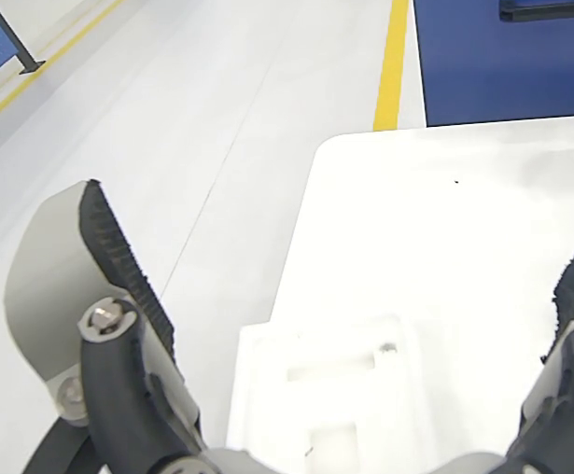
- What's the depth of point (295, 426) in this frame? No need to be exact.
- 0.5 metres.
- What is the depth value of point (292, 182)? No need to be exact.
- 1.7 metres.
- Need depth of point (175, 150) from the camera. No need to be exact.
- 2.0 metres.
